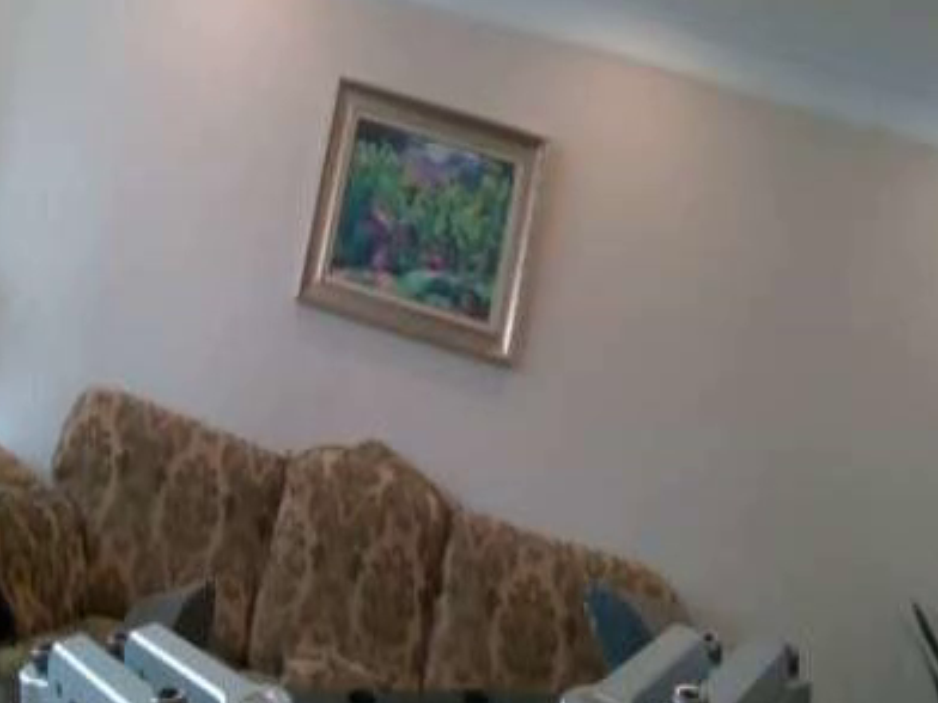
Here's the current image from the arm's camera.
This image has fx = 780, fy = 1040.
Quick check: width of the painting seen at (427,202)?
~2.6 feet
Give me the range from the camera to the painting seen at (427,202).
~9.5 feet
